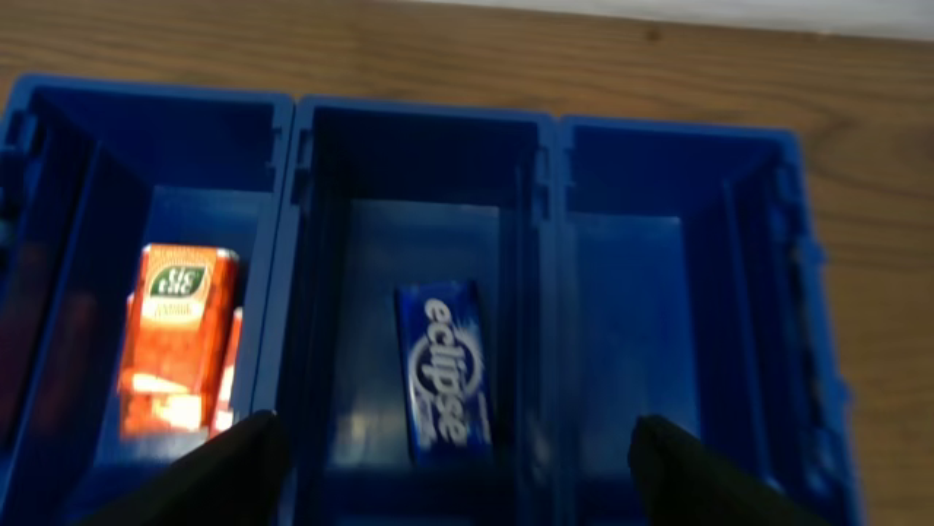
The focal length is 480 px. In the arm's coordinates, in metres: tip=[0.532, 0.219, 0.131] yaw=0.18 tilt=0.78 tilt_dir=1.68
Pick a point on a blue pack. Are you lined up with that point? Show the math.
Blue pack: pixel (442, 367)
Going straight down, the gripper lands at: (447, 410)
Gap right in the picture ≈ -0.003 m
Gap up in the picture ≈ 0.018 m
Picture right, in the arm's axes = (cos(yaw), sin(yaw)) = (cos(0.18), sin(0.18)) = (0.984, 0.179)
Picture up, in the arm's axes = (-sin(yaw), cos(yaw)) = (-0.179, 0.984)
Move = gap right × picture right + gap up × picture up = -0.003 × (0.984, 0.179) + 0.018 × (-0.179, 0.984) = (-0.006, 0.017) m
Goal = tip + move = (0.532, 0.219) + (-0.006, 0.017) = (0.526, 0.236) m
Distance to move = √((-0.006)² + 0.017²) = 0.018 m
Lined up (within 0.02 m)? 0.018 < 0.02, so yes
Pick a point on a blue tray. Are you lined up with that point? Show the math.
Blue tray: pixel (423, 116)
Going straight down, the gripper lands at: (447, 410)
Gap right in the picture ≈ -0.014 m
Gap up in the picture ≈ 0.107 m
Picture right, in the arm's axes = (cos(yaw), sin(yaw)) = (cos(0.18), sin(0.18)) = (0.984, 0.179)
Picture up, in the arm's axes = (-sin(yaw), cos(yaw)) = (-0.179, 0.984)
Move = gap right × picture right + gap up × picture up = -0.014 × (0.984, 0.179) + 0.107 × (-0.179, 0.984) = (-0.033, 0.103) m
Goal = tip + move = (0.532, 0.219) + (-0.033, 0.103) = (0.499, 0.322) m
Distance to move = √((-0.033)² + 0.103²) = 0.108 m
Lined up (within 0.02 m)? 0.108 ≥ 0.02, so no
